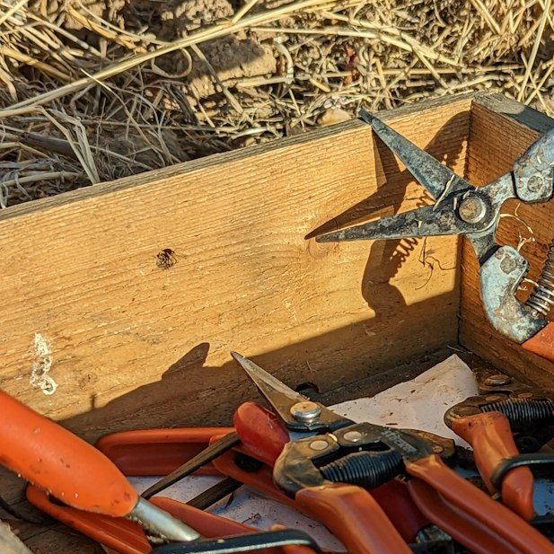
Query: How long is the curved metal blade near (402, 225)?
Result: Tip to tip, the curved metal blade near (402, 225) measures about 4.6 centimetres.
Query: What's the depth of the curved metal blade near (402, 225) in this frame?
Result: The camera sees the curved metal blade near (402, 225) at a depth of 58.9 centimetres.
